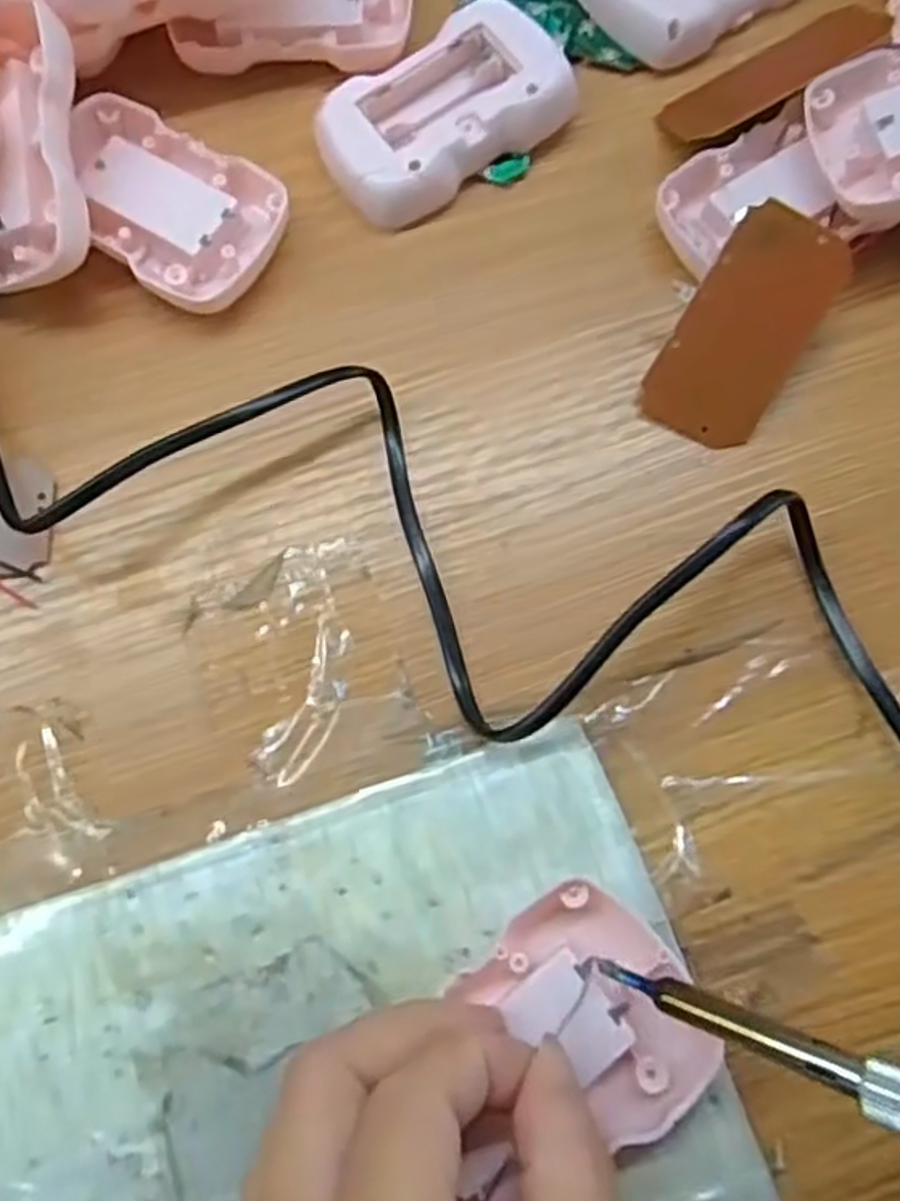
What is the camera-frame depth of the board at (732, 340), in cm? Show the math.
Opposite edges: (811, 218), (679, 435)
Physical size across the line of sight ≈ 8.0 cm
Size in the image = √((811 - 679)² + (435 - 218)²) = 254 px
Focal length ≈ 960 px
Distance from the camera = focal length × physical size / size in the image = 960 × 8.0 / 254 = 30.2 cm
